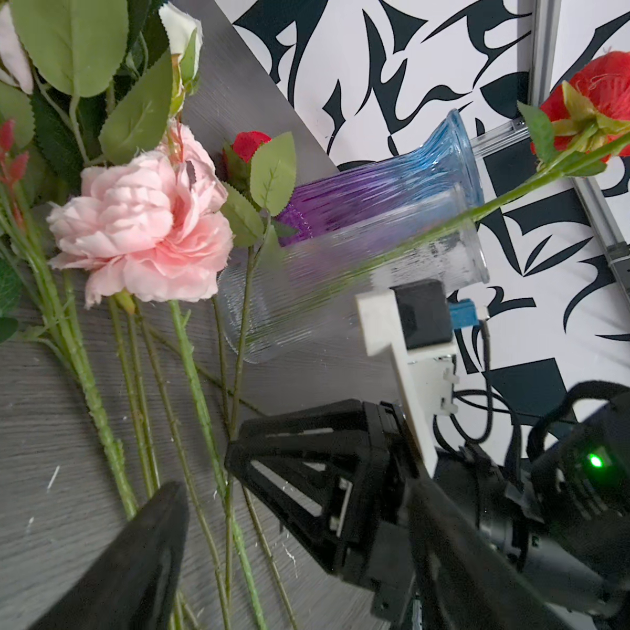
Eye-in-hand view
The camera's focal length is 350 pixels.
1. Making a collage where they overlap and the real depth order is kept, which of the pink ruffled bloom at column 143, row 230 or the red rose at column 615, row 80 goes in front?
A) the pink ruffled bloom
B) the red rose
A
2. In the camera image, which one lacks the other on its right side: the pink ruffled bloom or the red rose at column 615, row 80?
A) the red rose
B) the pink ruffled bloom
A
3. Which side of the pink ruffled bloom is its far side from the gripper, right or left, as the camera sees it?
A) right
B) left
B
4. If the red rose at column 615, row 80 is the target, which direction of camera turn would correct the aim, right or left?
A) right
B) left
A
5. Of the pink ruffled bloom and the red rose at column 615, row 80, is the red rose at column 615, row 80 the one that isn't nearer the camera?
A) yes
B) no
A
